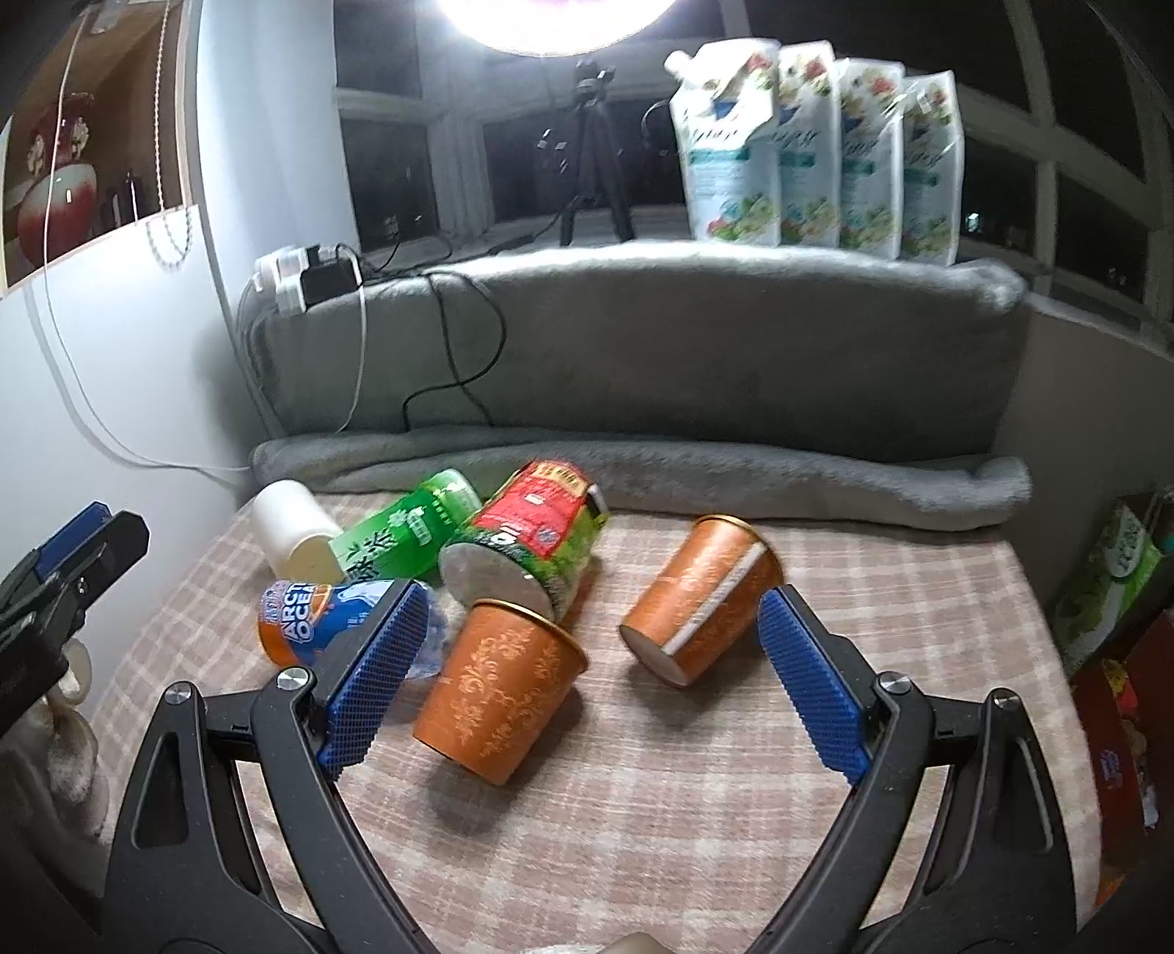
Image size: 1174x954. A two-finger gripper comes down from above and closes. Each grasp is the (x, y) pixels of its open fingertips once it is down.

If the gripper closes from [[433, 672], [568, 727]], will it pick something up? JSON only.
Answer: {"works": true}

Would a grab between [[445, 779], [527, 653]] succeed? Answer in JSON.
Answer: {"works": false, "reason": "finger_hits_object"}

